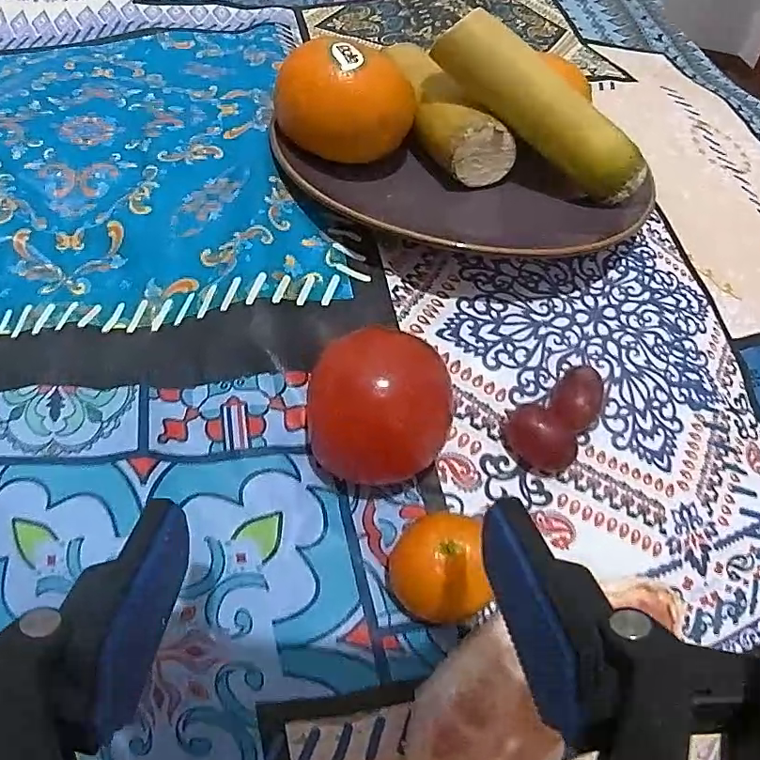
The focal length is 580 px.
If objects in the photo were listed from top to bottom, which of the small orange seen at (x=344, y=100) or the red tomato seen at (x=380, y=389) would come later?
1) the small orange
2) the red tomato
2) the red tomato
If the image were mirrored left to right before planning, on which side, right or left, would the dark round plate seen at (x=521, y=215) appear?
1) right
2) left
2) left
Swinging the camera right or left: which one points it more at the dark round plate seen at (x=521, y=215)?
1) right
2) left
1) right
